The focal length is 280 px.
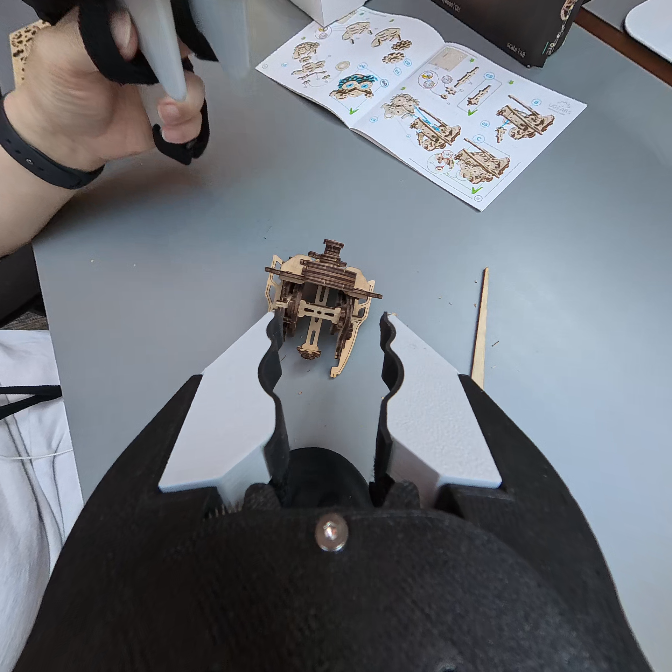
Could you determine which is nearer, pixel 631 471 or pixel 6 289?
pixel 631 471

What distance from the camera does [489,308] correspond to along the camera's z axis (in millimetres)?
210

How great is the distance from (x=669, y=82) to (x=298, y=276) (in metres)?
0.367

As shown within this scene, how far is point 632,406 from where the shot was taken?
0.592ft

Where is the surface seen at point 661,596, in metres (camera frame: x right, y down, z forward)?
(0.177, 0.142, 0.153)

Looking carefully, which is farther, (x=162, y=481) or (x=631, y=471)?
(x=631, y=471)

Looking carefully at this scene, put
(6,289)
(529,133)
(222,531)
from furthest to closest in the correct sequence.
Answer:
(6,289) → (529,133) → (222,531)

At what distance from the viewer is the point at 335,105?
0.913 ft

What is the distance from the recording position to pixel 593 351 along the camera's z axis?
19.2cm

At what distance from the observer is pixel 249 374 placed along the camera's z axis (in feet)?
0.300

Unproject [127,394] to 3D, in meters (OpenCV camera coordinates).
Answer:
(-0.169, 0.048, 0.229)

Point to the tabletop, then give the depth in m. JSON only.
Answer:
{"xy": [545, 291], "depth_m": 0.208}

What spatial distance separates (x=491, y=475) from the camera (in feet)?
0.206

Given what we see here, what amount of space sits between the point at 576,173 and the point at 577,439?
21.0 centimetres

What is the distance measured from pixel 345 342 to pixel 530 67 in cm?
32.1

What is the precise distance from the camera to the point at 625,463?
0.565 ft

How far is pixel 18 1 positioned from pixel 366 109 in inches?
24.33

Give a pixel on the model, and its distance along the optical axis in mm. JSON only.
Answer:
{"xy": [320, 301], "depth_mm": 180}

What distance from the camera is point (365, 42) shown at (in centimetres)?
29.9
